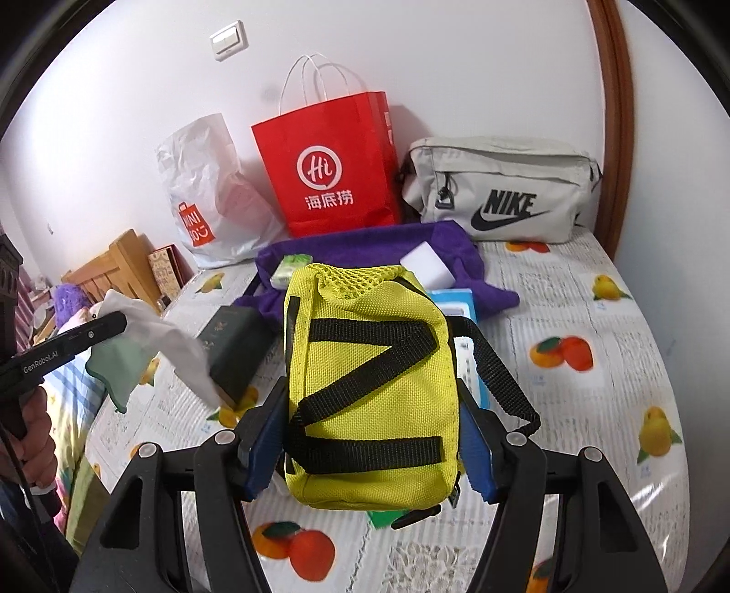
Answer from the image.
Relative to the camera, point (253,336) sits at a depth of 13 in.
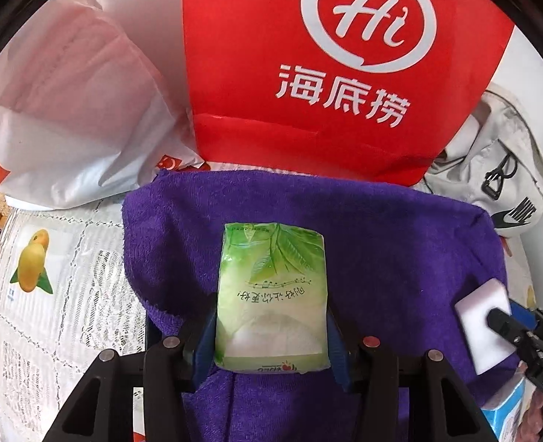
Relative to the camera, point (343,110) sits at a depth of 6 in.
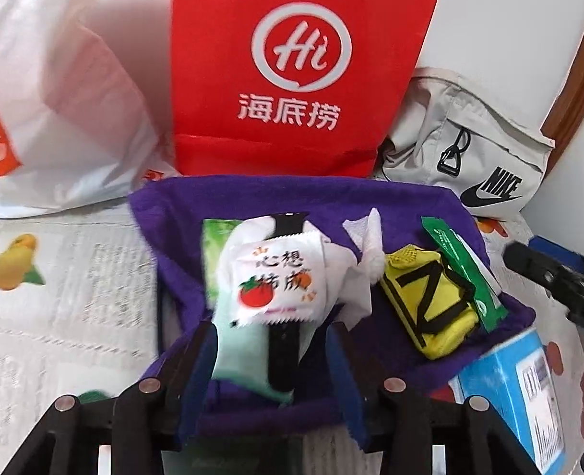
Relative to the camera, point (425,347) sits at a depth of 9 in.
